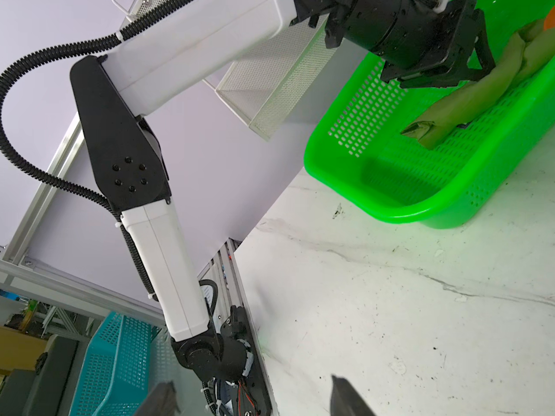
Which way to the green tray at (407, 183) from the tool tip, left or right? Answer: right
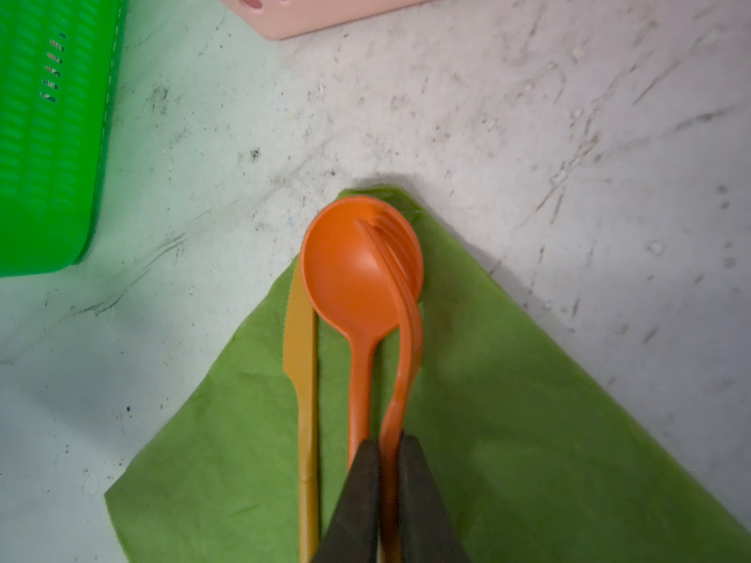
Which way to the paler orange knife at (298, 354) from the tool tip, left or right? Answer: left
